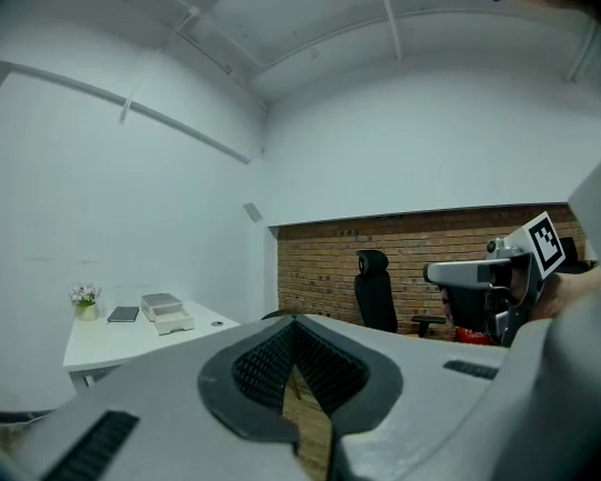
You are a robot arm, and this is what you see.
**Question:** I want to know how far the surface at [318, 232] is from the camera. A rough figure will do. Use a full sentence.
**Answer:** As far as I can tell, the surface at [318, 232] is 65 inches from the camera.

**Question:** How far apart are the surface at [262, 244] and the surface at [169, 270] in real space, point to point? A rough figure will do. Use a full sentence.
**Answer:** The real-world distance between the surface at [262, 244] and the surface at [169, 270] is approximately 36 inches.

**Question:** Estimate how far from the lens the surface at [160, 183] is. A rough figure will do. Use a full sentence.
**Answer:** Looking through the camera, the surface at [160, 183] is about 38 inches away.

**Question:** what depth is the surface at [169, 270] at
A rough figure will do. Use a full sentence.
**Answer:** The z-distance from the camera to the surface at [169, 270] is 40 inches.

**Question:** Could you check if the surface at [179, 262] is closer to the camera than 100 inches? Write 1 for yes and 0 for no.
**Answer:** 1

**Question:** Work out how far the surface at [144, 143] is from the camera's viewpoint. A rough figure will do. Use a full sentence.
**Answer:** From the viewpoint of this photo, the surface at [144, 143] is 32 inches away.

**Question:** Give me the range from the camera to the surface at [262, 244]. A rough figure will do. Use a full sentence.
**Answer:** The surface at [262, 244] sits 67 inches from the camera.

